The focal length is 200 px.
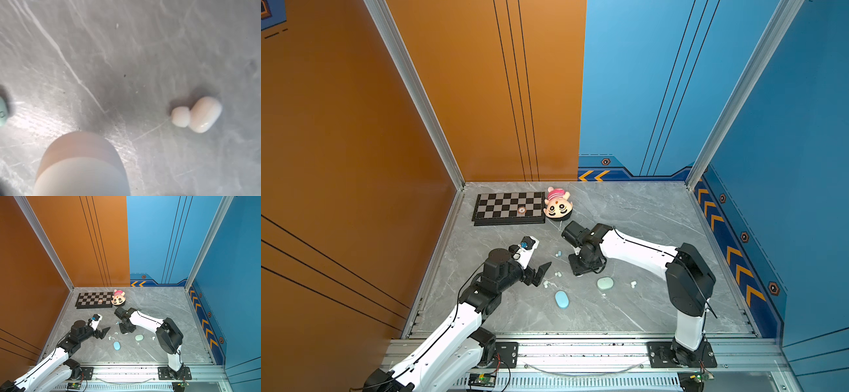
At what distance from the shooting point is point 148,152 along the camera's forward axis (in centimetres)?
14.7

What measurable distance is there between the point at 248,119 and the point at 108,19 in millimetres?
108

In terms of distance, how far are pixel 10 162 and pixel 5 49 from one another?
0.08 metres

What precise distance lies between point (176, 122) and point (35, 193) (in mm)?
95

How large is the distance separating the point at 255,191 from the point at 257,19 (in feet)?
0.36

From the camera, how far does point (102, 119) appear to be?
137 millimetres

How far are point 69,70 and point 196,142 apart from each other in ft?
0.32

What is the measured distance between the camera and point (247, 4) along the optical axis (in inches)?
5.16

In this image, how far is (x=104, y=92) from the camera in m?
0.13

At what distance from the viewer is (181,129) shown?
14.6 cm

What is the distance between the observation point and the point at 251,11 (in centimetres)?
13.2

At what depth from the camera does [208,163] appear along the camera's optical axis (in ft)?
0.51

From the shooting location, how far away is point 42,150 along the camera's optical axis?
137 mm

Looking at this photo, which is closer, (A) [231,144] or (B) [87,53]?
(B) [87,53]

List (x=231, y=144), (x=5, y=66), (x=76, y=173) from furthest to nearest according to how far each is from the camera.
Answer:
(x=231, y=144), (x=5, y=66), (x=76, y=173)

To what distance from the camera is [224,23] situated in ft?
0.43

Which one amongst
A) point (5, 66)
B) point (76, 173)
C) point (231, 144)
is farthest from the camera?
point (231, 144)

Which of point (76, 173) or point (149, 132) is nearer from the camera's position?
point (76, 173)

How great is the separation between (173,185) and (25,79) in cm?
13.1

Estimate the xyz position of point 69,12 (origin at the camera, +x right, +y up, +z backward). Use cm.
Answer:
(-3.8, 4.9, -11.7)

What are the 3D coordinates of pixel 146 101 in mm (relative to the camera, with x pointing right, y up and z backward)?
(9, -2, -137)

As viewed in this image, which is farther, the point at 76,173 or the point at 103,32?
the point at 103,32

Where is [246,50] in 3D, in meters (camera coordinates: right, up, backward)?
(0.064, 0.025, -0.137)
